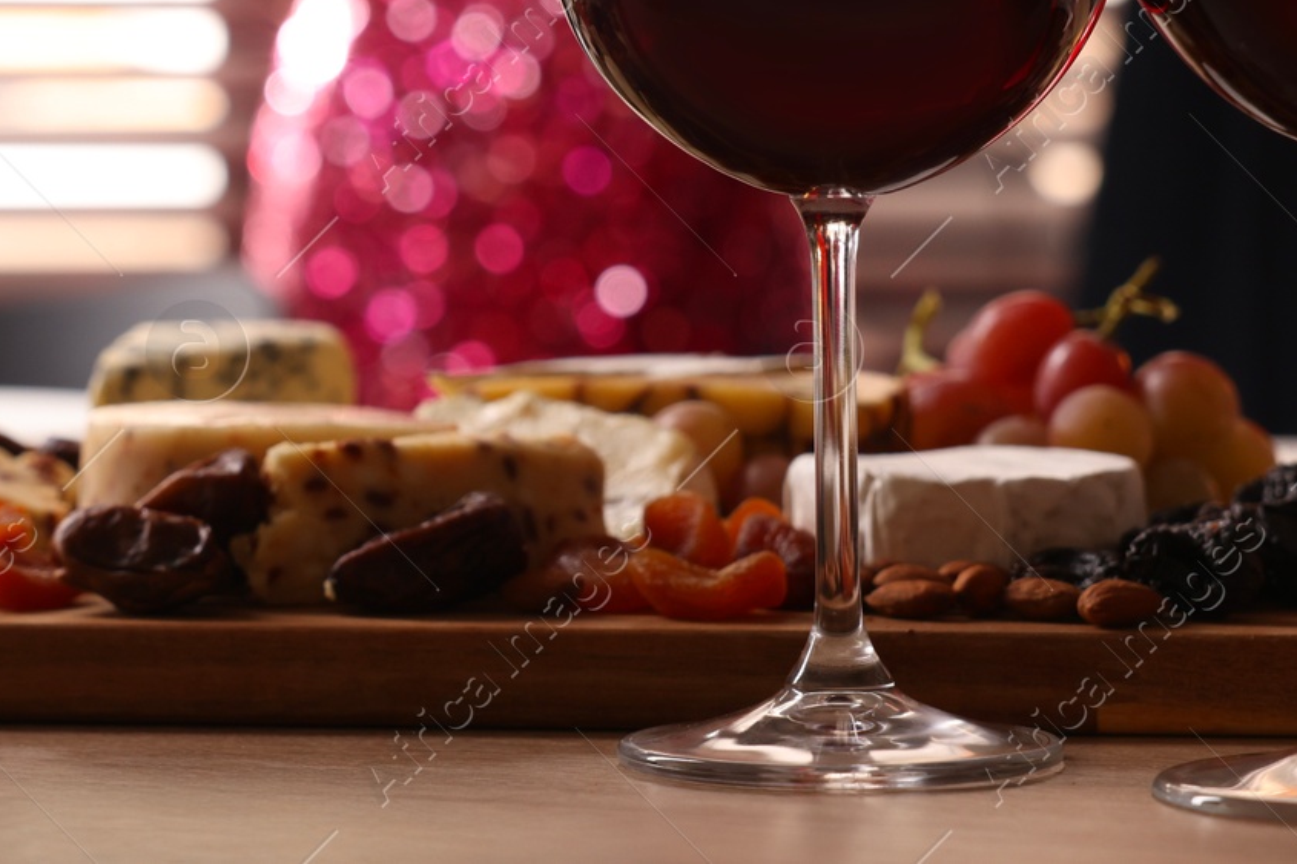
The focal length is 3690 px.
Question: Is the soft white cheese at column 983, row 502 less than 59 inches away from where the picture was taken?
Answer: Yes

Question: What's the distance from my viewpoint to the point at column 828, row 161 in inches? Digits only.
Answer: 25.6

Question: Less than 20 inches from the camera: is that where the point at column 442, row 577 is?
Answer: No

